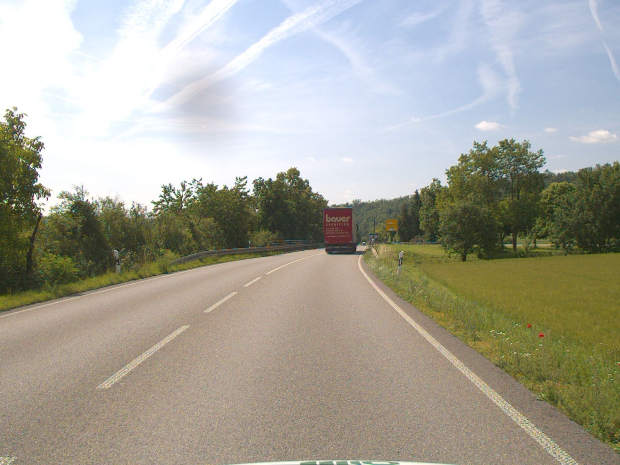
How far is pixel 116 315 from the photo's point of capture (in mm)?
11622

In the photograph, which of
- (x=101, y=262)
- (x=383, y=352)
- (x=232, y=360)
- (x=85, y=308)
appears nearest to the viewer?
(x=232, y=360)

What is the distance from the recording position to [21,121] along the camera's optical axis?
1809 cm

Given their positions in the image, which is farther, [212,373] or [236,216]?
[236,216]

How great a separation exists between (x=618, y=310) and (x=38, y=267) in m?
19.5

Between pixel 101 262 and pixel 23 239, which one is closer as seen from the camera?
pixel 23 239

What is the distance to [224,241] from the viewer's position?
2067 inches

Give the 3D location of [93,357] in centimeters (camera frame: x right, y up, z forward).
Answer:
(-265, -146, 771)

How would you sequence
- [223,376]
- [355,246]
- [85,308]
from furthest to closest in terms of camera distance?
[355,246] > [85,308] > [223,376]

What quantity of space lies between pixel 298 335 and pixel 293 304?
406cm

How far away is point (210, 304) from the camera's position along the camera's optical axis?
13.2 m

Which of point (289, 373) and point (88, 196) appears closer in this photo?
point (289, 373)

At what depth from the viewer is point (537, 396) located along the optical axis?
592 centimetres

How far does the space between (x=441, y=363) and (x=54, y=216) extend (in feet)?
72.3

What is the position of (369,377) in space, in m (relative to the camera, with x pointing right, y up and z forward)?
(0.64, -1.48, 6.69)

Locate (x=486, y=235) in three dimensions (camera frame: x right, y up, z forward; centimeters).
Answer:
(1948, -26, 6894)

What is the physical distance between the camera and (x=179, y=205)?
56067mm

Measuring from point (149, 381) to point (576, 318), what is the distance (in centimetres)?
1553

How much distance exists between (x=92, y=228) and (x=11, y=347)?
19.7 meters

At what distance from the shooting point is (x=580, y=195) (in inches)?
2797

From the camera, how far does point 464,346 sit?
856 centimetres

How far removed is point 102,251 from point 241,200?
100 feet

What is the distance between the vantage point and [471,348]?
840 cm
